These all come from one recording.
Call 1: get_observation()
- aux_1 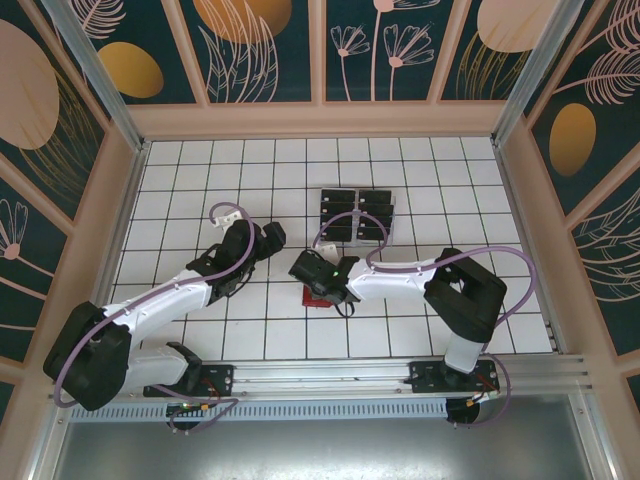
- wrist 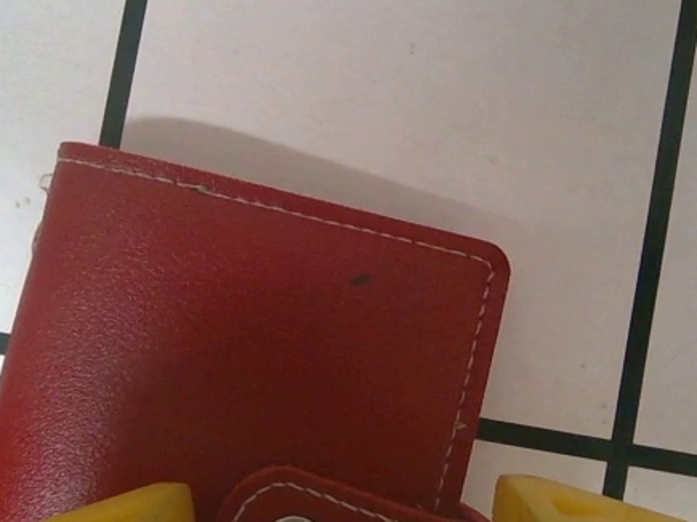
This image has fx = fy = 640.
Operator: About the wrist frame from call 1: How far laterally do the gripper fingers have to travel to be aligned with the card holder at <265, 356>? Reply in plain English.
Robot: The lateral move that lines the hand up with the card holder at <265, 356> is 11mm left.
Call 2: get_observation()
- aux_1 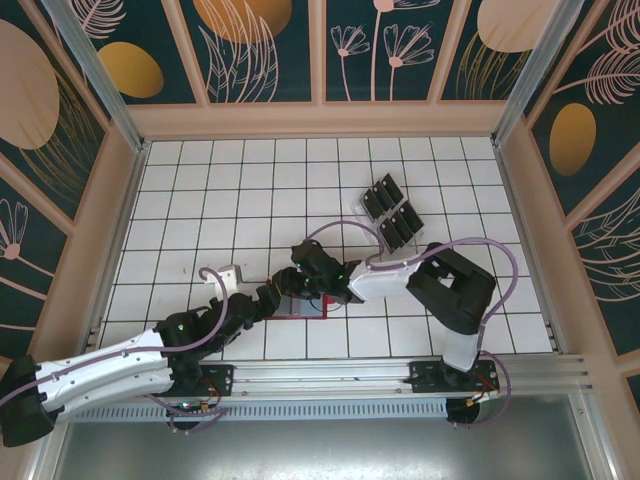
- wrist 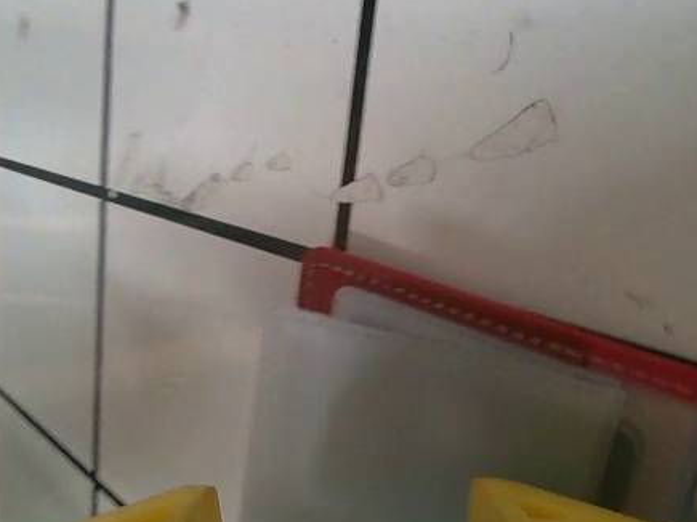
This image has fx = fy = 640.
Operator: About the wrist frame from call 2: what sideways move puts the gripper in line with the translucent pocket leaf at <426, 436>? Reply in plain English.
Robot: Taken left-right from the claw, the translucent pocket leaf at <426, 436> is located 15mm right.
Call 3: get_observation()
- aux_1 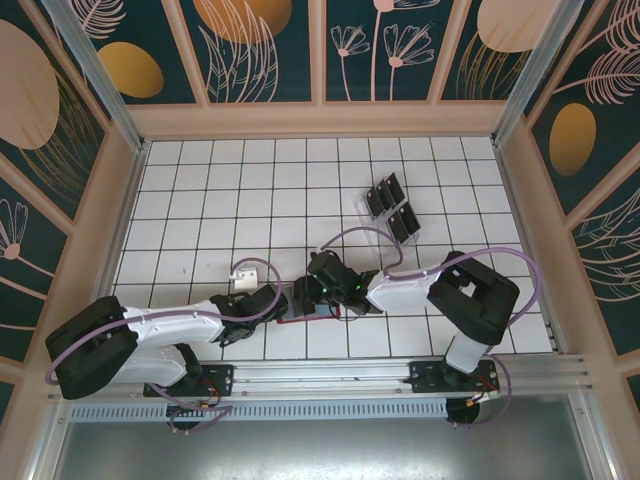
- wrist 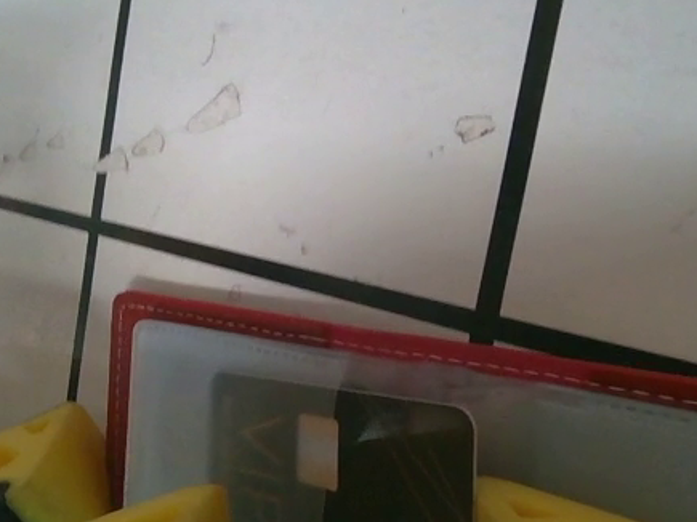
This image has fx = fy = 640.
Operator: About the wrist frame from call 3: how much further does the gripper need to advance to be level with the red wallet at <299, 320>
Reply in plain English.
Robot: The approach-axis offset between the TCP and the red wallet at <299, 320> is 32mm.
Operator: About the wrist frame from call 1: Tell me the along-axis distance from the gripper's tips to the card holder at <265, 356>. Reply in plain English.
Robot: The axial distance from the jaws to the card holder at <265, 356> is 10mm.
